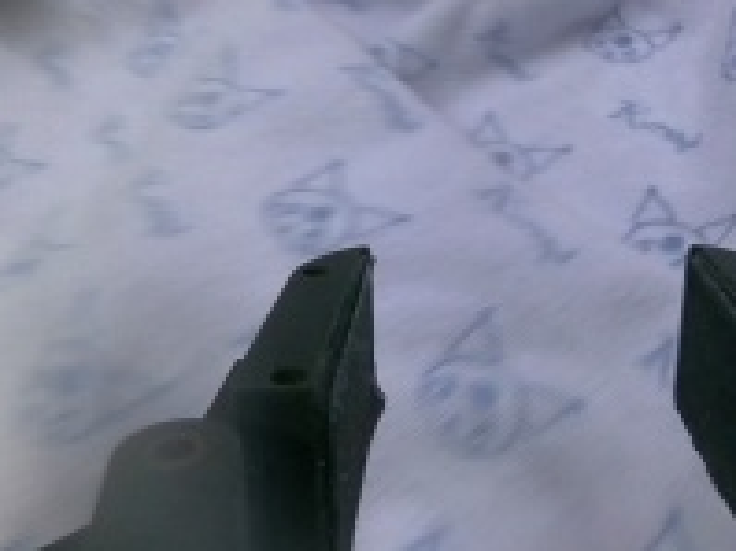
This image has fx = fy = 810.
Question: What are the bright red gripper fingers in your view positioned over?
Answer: The gripper fingers are black, not red, and they are over a pale printed fabric.

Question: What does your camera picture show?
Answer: It shows an open, dark two-fingered gripper above a light fabric printed with blue cat-like faces.

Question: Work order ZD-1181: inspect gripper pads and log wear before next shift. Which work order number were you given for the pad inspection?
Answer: ZD-1181

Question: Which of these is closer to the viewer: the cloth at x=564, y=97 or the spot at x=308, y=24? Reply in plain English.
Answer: The nearer one is the cloth at x=564, y=97.

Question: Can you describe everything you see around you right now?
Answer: A pale, whitish-lilac fabric fills the view, printed with blue line drawings of pointy-eared animal faces and squiggly, script-like marks. Two dark gripper fingers reach in from the bottom and right, with nothing held between them. The fabric has some soft folds near the top, and the image is slightly blurry.

